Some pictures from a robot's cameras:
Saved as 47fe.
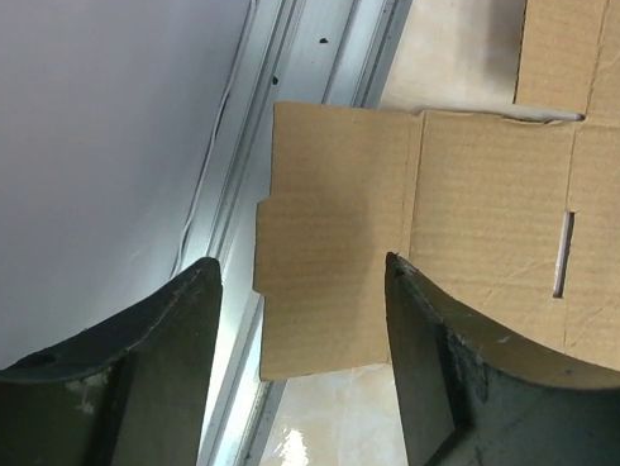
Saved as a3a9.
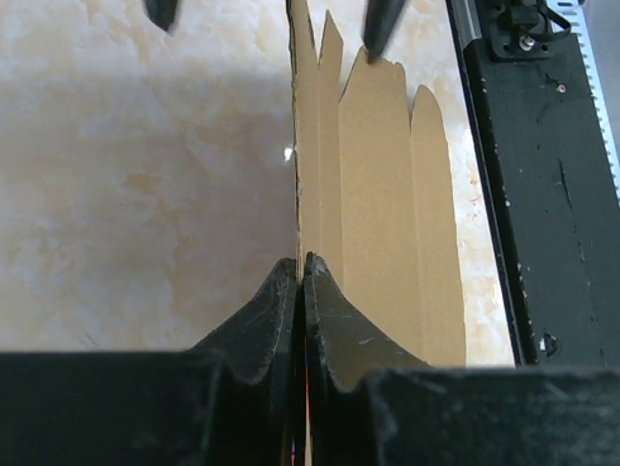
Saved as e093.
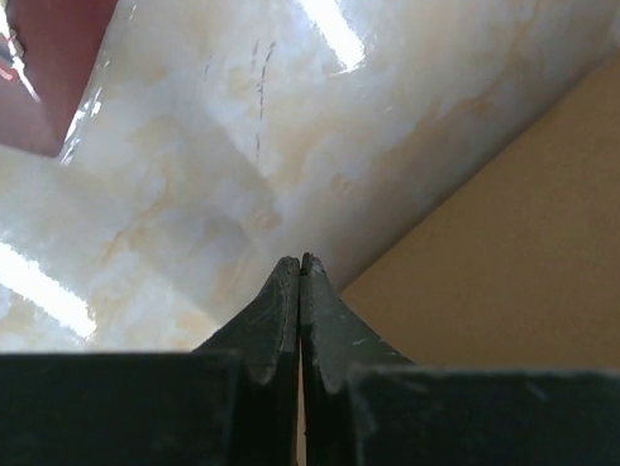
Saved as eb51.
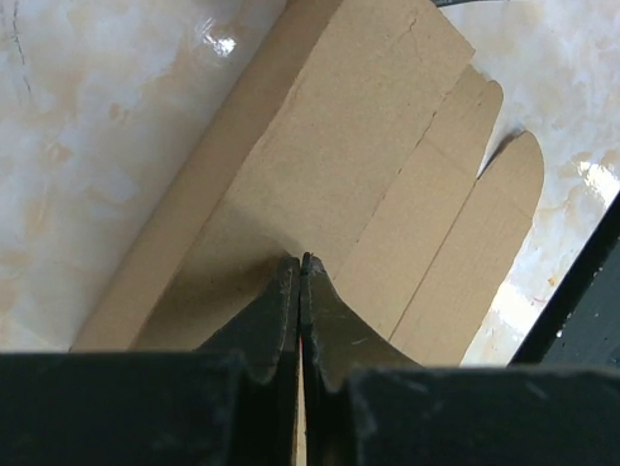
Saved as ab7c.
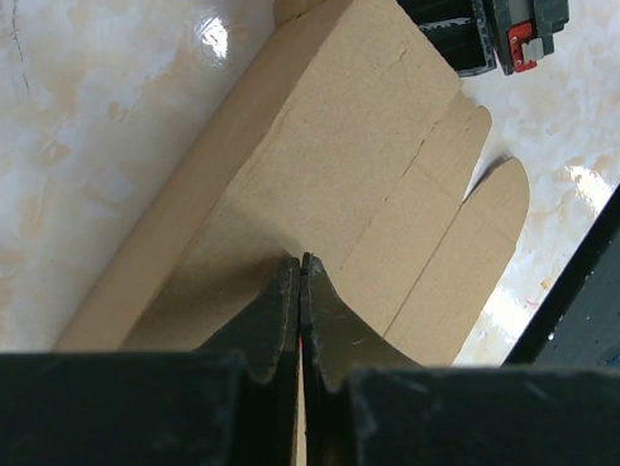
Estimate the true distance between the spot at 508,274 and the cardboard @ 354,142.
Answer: The actual distance between the spot at 508,274 and the cardboard @ 354,142 is close to 19.5 centimeters.
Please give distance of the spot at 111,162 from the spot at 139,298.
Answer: The estimated distance from the spot at 139,298 to the spot at 111,162 is 8.5 centimeters.
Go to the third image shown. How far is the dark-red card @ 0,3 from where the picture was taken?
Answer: Along the camera's viewing axis, the dark-red card @ 0,3 is 10.8 centimeters out.
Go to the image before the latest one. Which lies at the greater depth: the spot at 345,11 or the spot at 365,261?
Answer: Measured from the camera, the farther of the spot at 345,11 and the spot at 365,261 is the spot at 365,261.
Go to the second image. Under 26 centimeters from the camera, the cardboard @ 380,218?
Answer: No
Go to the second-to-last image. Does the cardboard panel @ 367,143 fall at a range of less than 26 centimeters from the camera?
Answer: Yes
